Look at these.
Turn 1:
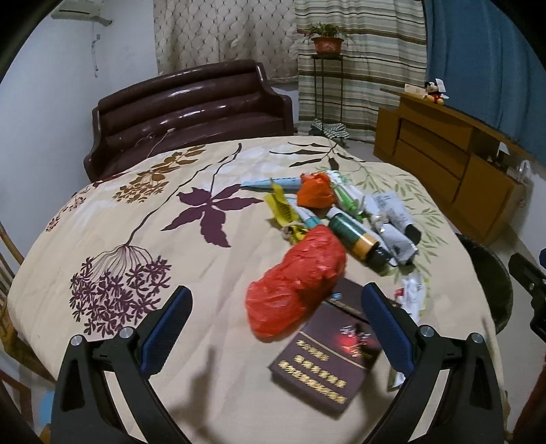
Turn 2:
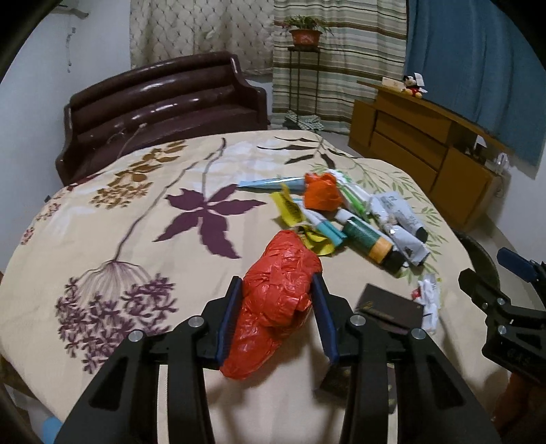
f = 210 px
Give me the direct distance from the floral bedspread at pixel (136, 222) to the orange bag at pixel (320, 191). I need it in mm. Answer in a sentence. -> A string stretched from the floral bedspread at pixel (136, 222) to the orange bag at pixel (320, 191) would measure 225 mm.
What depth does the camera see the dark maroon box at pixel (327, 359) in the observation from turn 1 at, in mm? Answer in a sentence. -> Measured from the camera, the dark maroon box at pixel (327, 359) in the observation from turn 1 is 107 mm away.
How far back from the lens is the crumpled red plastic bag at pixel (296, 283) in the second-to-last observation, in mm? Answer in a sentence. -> The crumpled red plastic bag at pixel (296, 283) in the second-to-last observation appears at a camera distance of 139 mm.
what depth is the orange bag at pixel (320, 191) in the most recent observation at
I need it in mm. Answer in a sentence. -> The orange bag at pixel (320, 191) in the most recent observation sits 214 mm from the camera.
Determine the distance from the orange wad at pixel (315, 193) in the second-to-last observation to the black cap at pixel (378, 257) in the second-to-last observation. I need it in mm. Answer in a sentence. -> The orange wad at pixel (315, 193) in the second-to-last observation and the black cap at pixel (378, 257) in the second-to-last observation are 97 mm apart.
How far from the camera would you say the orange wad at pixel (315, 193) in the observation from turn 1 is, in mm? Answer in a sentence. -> The camera sees the orange wad at pixel (315, 193) in the observation from turn 1 at a depth of 225 mm.
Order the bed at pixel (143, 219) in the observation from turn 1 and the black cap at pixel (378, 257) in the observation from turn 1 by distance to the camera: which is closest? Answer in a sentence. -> Between the black cap at pixel (378, 257) in the observation from turn 1 and the bed at pixel (143, 219) in the observation from turn 1, the nearer to the camera turns out to be the black cap.
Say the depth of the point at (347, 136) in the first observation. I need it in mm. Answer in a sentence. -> The range from the camera to the point at (347, 136) in the first observation is 1818 mm.
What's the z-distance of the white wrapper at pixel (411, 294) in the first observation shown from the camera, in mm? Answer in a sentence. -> From where the picture was taken, the white wrapper at pixel (411, 294) in the first observation shown is about 136 mm away.
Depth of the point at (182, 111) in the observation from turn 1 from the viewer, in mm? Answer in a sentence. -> The camera is separated from the point at (182, 111) in the observation from turn 1 by 1694 mm.
